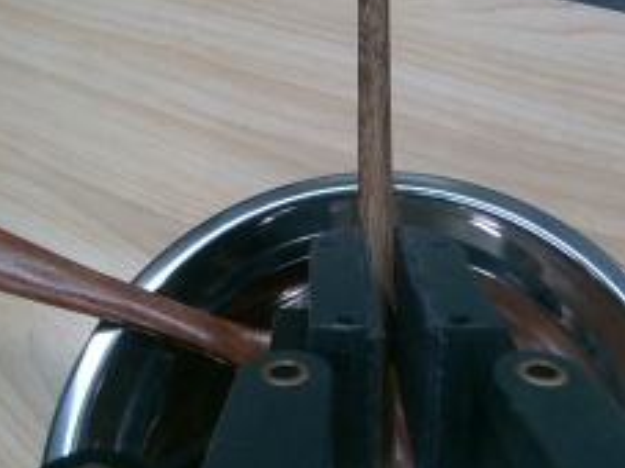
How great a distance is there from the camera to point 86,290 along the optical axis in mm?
136

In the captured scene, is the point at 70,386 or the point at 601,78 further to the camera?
the point at 601,78

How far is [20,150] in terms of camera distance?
25.3cm

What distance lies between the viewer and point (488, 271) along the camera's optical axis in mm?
150

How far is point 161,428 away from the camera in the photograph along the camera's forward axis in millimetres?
143

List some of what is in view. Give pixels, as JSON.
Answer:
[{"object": "chopstick", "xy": [375, 75]}]

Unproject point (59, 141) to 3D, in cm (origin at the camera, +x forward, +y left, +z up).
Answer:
(25.3, 10.6, 3.9)

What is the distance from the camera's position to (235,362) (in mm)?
139

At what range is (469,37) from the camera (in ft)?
0.856

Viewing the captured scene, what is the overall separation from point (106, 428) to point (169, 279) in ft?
0.120

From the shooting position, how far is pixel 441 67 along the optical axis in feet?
0.825

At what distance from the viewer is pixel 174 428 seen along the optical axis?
0.142 m

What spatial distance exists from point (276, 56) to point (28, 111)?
11.2 cm

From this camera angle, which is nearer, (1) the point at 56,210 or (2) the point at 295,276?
(2) the point at 295,276

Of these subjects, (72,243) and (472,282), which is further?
(72,243)

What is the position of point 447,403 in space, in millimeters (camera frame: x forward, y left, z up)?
(76, -17, -22)

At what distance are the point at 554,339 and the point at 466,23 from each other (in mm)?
174

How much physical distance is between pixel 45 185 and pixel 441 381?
8.17 inches
